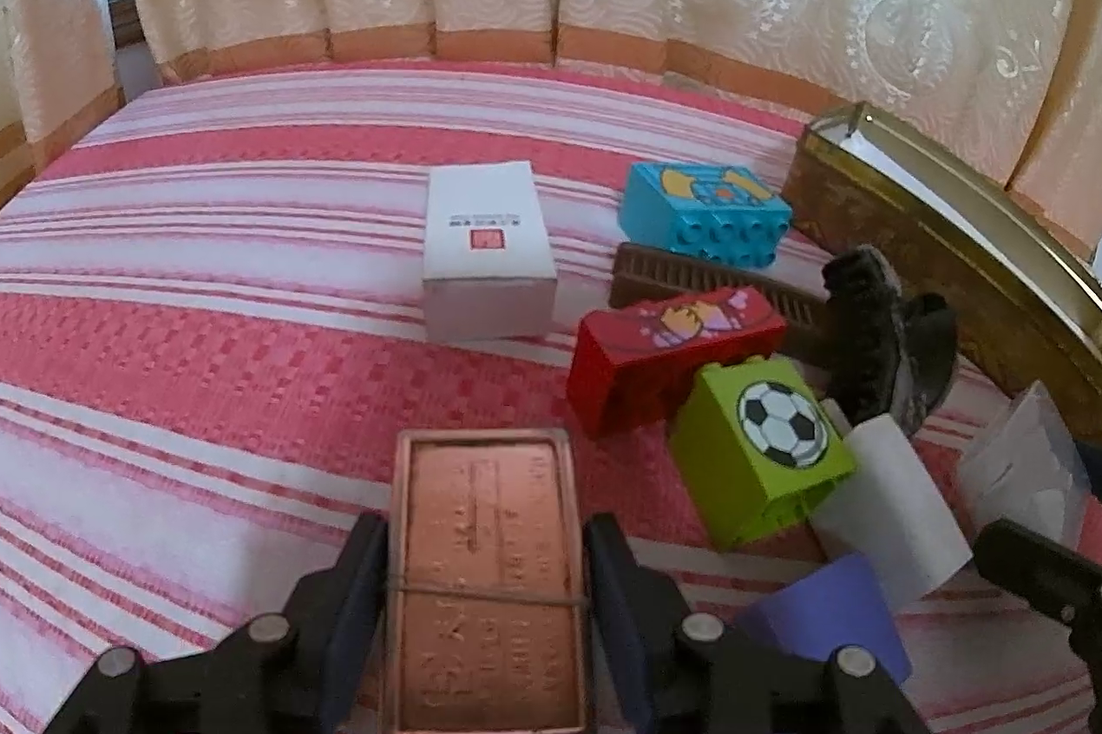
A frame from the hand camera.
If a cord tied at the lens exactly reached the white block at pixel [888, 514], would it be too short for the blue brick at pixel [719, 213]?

Yes

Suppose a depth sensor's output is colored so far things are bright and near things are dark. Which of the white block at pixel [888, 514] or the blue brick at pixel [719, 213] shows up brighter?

The blue brick

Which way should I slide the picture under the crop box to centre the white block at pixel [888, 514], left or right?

Left

